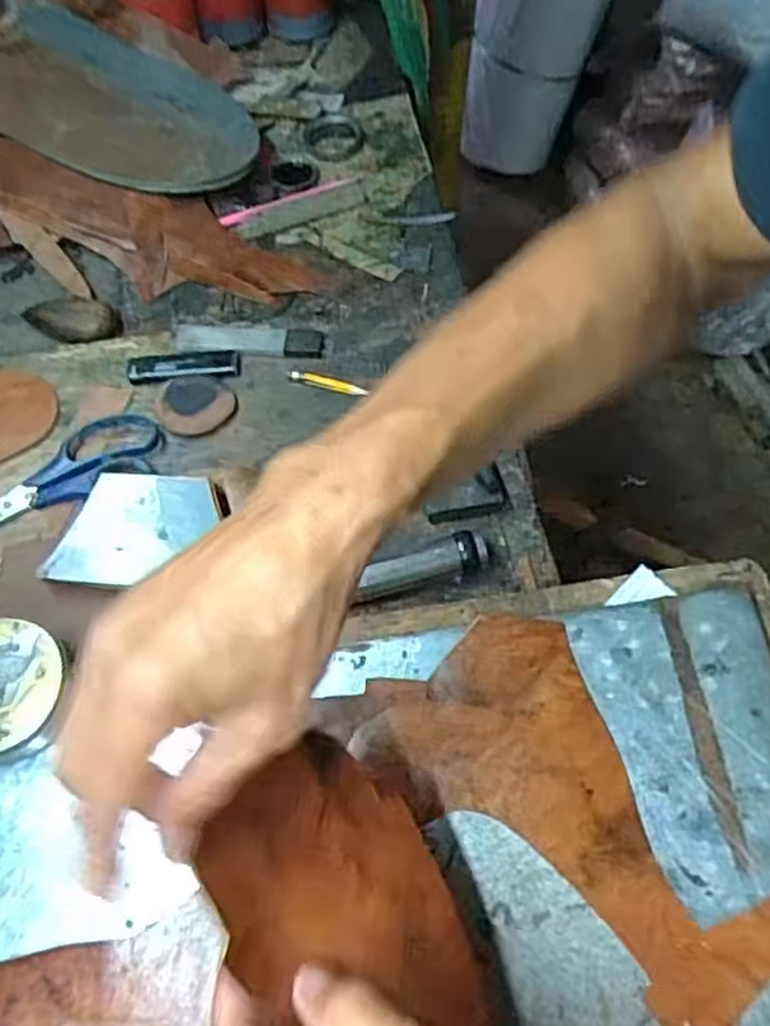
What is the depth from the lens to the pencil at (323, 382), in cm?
56.8
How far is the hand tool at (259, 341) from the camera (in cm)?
59.0
